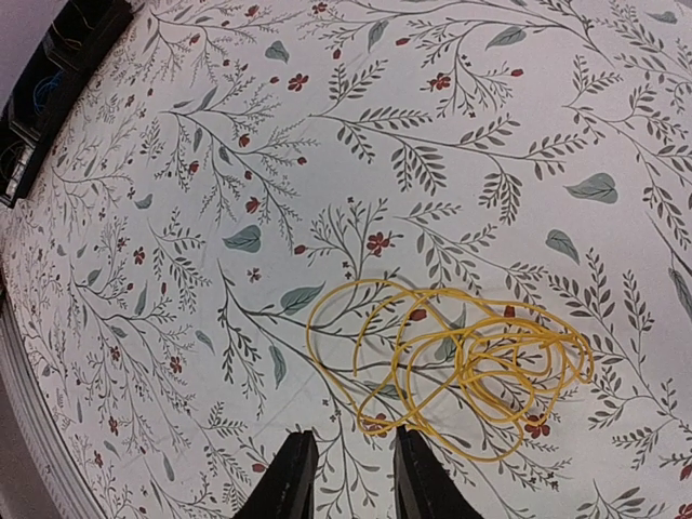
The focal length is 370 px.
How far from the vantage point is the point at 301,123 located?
9.81 inches

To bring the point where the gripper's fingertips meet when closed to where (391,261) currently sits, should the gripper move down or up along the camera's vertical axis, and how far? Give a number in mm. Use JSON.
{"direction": "up", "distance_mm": 50}

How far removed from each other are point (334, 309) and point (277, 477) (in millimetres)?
150

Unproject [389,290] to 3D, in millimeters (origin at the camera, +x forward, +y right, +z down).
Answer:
(208, 24, 19)

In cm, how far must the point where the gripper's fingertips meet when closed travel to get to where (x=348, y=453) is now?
12.5

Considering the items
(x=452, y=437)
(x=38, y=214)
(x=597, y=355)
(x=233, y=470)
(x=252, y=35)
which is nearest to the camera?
(x=597, y=355)

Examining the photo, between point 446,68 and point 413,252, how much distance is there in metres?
0.125

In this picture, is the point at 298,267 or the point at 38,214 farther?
the point at 38,214

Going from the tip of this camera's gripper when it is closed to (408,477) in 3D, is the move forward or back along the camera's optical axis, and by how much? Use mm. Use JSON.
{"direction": "back", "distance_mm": 18}

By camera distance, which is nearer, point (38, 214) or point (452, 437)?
point (452, 437)

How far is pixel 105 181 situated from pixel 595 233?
0.438 m

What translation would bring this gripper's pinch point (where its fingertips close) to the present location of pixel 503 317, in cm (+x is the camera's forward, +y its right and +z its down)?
(7.7, 7.6, -2.3)

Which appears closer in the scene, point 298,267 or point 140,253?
point 298,267

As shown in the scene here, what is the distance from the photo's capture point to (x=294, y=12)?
27.4 cm

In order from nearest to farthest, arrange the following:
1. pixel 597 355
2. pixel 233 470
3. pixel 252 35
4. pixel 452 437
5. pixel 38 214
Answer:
pixel 597 355
pixel 452 437
pixel 233 470
pixel 252 35
pixel 38 214

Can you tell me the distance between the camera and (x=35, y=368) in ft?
1.183

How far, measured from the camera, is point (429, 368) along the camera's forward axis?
0.632 ft

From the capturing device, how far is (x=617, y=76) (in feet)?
0.564

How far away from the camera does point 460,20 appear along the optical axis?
0.713 ft

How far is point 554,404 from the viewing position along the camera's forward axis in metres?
0.164

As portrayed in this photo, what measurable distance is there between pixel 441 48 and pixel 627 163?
14.2cm

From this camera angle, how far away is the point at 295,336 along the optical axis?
0.224m

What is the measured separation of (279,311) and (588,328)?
18.4 centimetres

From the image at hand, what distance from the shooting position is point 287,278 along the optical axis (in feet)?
0.764

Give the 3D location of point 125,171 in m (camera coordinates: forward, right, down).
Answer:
(0.323, -0.226, -0.088)

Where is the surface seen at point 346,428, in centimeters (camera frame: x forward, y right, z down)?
(20.3, -0.1, 10.2)

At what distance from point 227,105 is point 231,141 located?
0.127ft
